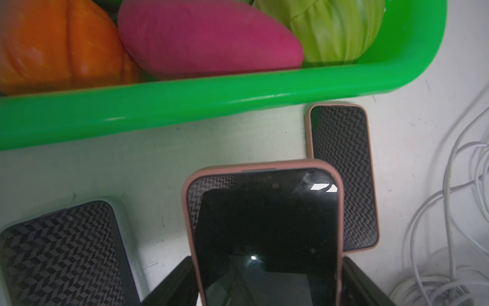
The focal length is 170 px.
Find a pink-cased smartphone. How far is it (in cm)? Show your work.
Position in the image: (263, 213)
Opposite edges: (187, 232), (342, 232)
Size in pixels = 342 - 187 = 155 px
Real size ≈ 6.9 cm
Distance = focal length · real size / size in pixels = 170 · 6.9 / 155 = 7.6 cm
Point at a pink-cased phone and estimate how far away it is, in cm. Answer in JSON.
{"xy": [219, 170], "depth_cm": 7.5}
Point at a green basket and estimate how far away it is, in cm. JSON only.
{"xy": [62, 116], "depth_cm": 6.2}
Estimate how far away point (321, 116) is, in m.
0.187
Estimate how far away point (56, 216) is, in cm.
12.6
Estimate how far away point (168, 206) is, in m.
0.153
